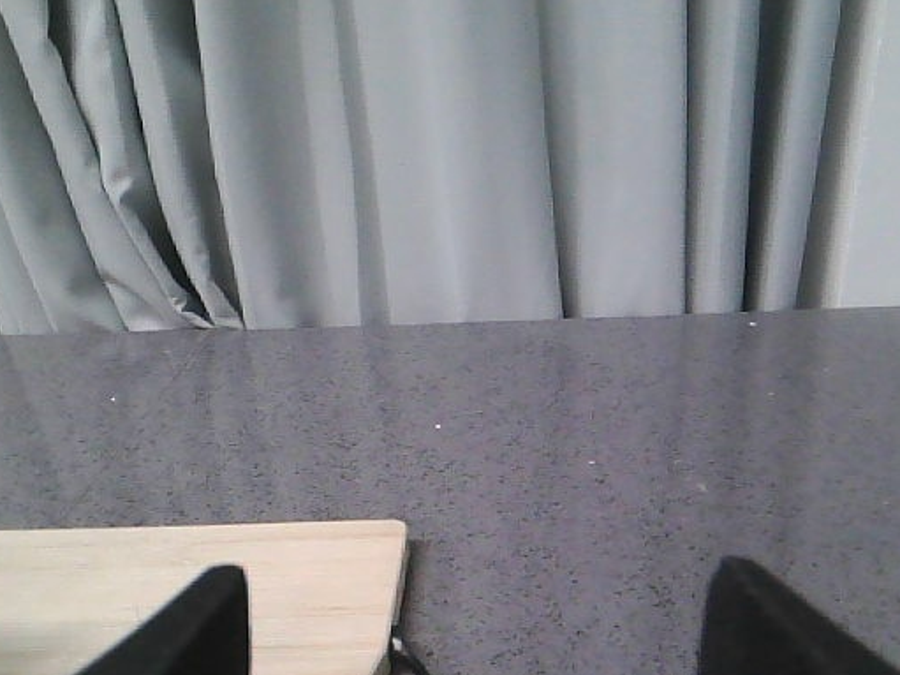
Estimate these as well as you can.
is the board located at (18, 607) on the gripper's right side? No
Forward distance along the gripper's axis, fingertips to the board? About 279 millimetres
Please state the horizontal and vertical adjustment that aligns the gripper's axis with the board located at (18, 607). Left by 235 millimetres and down by 189 millimetres
